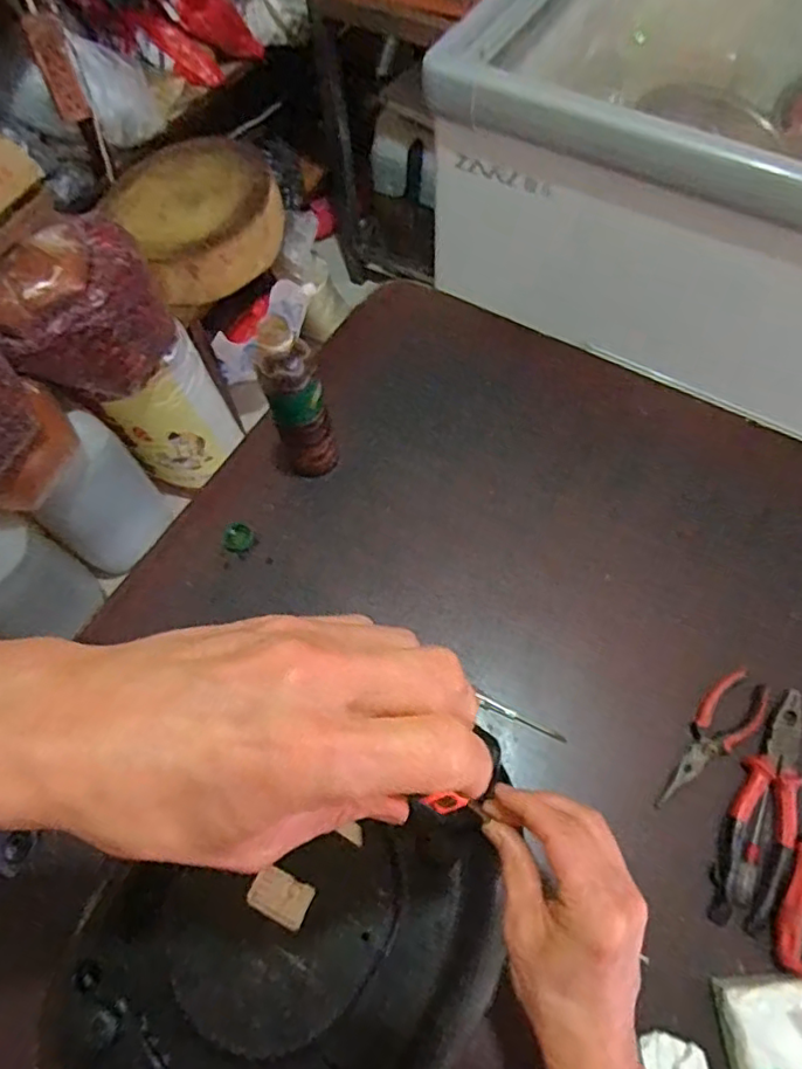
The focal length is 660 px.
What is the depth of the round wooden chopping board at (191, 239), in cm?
138.1
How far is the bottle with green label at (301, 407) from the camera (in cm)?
67.5
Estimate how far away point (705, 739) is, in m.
0.608
